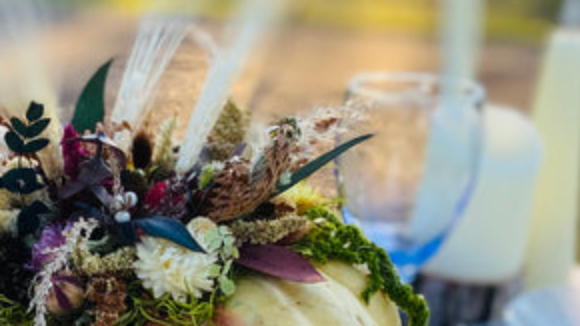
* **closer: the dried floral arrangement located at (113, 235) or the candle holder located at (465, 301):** the dried floral arrangement
